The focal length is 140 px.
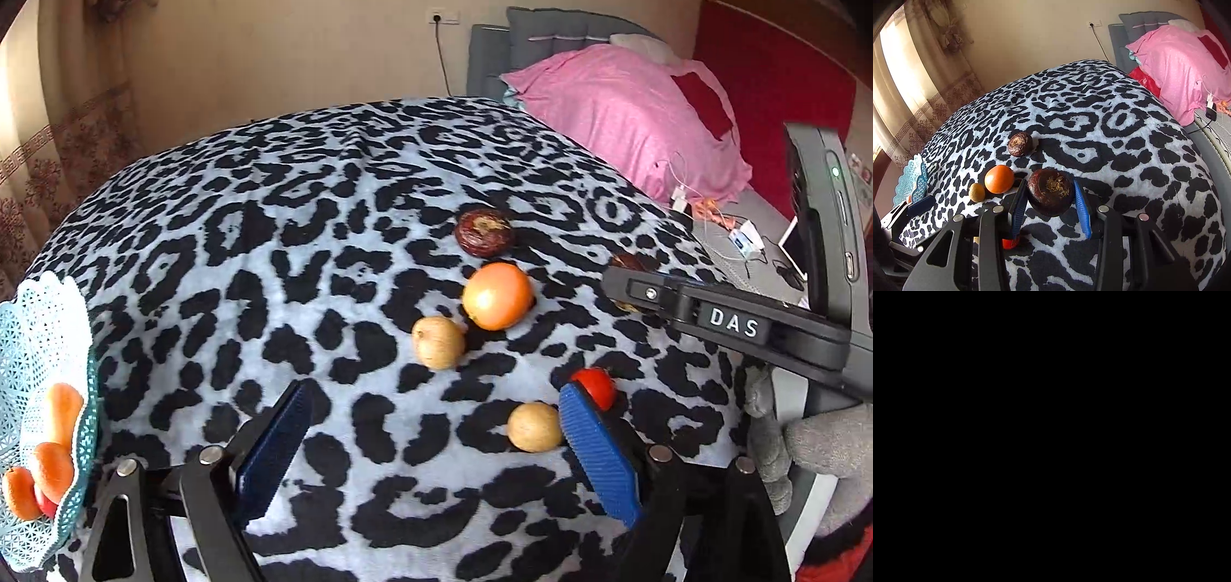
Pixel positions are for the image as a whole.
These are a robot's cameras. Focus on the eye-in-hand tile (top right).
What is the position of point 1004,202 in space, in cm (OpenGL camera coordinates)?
(-3.3, -3.9, -8.6)

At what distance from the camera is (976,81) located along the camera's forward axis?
1419mm

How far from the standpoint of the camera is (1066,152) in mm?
185

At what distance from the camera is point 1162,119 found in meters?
0.16

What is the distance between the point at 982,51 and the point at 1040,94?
61.16 inches

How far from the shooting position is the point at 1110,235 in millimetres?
55

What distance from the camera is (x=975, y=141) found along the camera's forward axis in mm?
289

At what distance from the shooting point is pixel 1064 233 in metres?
0.12

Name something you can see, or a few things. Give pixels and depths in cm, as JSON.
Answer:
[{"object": "fuzzy leopard-print blanket", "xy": [1119, 145], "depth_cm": 16.2}]

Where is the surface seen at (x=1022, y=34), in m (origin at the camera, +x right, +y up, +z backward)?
(-0.324, 1.232, -1.146)

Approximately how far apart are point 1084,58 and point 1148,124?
5.069 feet

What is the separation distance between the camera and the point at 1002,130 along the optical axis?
0.27m

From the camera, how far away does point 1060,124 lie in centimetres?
22.3

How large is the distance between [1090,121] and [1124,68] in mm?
1549

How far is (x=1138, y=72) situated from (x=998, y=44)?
5.082ft

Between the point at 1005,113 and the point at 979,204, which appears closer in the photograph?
the point at 979,204

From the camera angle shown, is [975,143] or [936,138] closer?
[975,143]

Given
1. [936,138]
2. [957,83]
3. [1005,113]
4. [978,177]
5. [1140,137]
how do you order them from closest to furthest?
[1140,137] → [978,177] → [1005,113] → [936,138] → [957,83]
